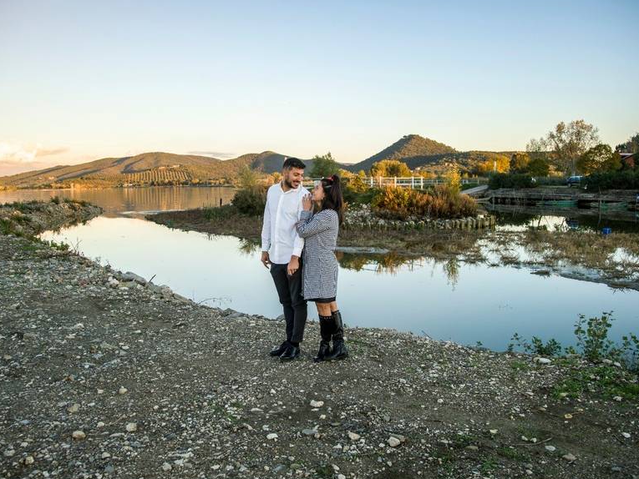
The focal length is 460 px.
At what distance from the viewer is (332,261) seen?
544 centimetres

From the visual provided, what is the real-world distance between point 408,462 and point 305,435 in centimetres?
91

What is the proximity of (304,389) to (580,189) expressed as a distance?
51459 mm

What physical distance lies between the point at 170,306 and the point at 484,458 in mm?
6235

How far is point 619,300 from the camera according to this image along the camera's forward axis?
37.3ft

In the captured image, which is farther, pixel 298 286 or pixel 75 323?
pixel 75 323

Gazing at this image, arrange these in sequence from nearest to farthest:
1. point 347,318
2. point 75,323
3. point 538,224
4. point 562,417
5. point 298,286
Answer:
point 562,417 < point 298,286 < point 75,323 < point 347,318 < point 538,224

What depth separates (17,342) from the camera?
5.93 meters

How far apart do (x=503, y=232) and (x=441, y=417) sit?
74.0 ft

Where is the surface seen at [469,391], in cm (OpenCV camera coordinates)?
(163, 167, 504)

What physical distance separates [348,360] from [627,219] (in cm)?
3480

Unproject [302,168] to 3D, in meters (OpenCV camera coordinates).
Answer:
(-0.19, -0.81, 5.28)

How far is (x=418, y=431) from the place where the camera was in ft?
13.6

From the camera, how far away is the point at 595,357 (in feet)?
20.6

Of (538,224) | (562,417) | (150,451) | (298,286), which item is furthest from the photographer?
(538,224)

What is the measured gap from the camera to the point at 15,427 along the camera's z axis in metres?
3.83

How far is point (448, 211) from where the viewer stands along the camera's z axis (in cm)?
2827

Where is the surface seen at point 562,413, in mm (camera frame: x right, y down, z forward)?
(2382, 1711, 4552)

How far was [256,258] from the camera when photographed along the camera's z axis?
62.0ft

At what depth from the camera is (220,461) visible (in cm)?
354

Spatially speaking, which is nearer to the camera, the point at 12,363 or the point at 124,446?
the point at 124,446

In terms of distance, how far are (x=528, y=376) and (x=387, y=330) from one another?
2.66 metres

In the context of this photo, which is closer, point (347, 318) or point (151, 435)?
point (151, 435)
